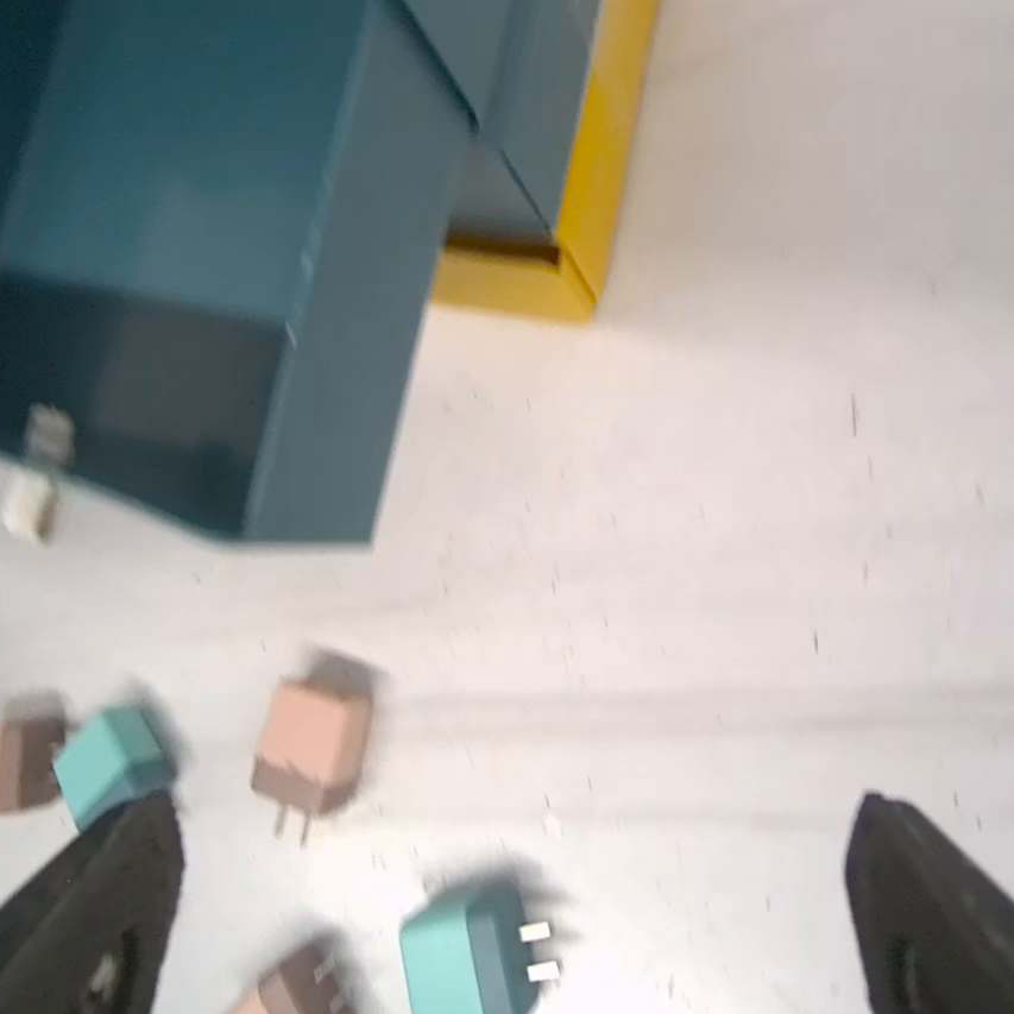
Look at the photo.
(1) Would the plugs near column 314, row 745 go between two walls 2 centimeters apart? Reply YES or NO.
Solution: NO.
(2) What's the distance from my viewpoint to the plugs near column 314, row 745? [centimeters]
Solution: Roughly 35 centimeters.
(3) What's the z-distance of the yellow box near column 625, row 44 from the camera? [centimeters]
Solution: Roughly 35 centimeters.
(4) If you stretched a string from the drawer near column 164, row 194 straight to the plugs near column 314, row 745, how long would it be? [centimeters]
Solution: Roughly 22 centimeters.
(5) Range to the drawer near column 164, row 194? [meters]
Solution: Roughly 0.26 meters.
